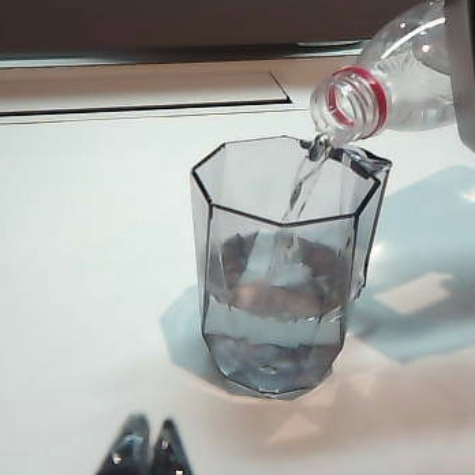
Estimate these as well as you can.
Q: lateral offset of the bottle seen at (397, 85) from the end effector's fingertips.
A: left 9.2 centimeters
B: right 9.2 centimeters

B: right 9.2 centimeters

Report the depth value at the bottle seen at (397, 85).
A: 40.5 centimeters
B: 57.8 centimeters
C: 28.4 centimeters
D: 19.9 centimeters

C: 28.4 centimeters

